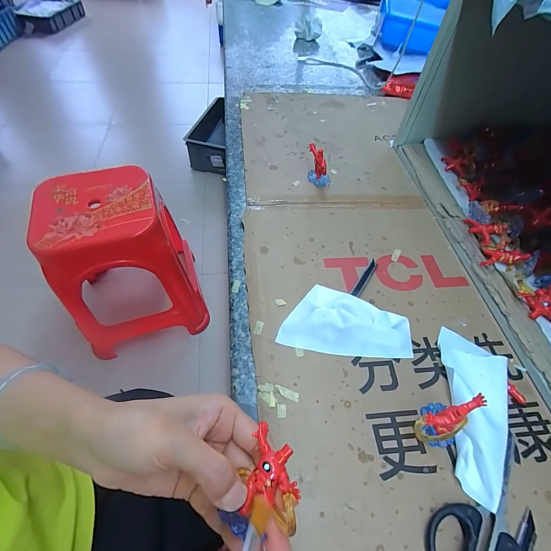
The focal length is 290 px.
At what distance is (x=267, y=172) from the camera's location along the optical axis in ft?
1.484

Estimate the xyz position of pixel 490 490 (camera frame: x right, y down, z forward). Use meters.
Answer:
(0.169, 0.169, 0.228)

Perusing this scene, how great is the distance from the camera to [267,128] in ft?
1.731

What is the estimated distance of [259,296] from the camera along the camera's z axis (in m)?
0.325

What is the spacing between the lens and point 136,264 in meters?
0.760

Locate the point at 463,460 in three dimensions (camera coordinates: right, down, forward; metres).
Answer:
(0.154, 0.151, 0.238)

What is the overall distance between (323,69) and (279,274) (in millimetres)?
671

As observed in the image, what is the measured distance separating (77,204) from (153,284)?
0.524m

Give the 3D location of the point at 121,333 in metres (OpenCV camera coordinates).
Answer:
(-0.481, 0.181, 0.909)

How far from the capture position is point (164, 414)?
0.185m

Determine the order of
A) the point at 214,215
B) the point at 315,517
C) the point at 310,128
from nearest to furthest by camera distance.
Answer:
1. the point at 315,517
2. the point at 310,128
3. the point at 214,215

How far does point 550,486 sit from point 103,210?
0.905 metres

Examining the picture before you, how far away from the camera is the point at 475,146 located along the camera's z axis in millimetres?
448

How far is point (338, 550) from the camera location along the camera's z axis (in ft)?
0.683

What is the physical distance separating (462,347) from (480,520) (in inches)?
5.74

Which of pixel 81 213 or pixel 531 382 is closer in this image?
pixel 531 382

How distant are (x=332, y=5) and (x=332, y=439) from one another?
5.064ft

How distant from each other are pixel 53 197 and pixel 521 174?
1.021 m

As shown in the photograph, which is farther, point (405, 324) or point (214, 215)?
point (214, 215)

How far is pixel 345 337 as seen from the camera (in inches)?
11.37

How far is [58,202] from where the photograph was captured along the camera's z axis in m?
0.772

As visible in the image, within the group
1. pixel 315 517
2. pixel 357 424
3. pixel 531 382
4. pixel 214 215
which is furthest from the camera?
pixel 214 215
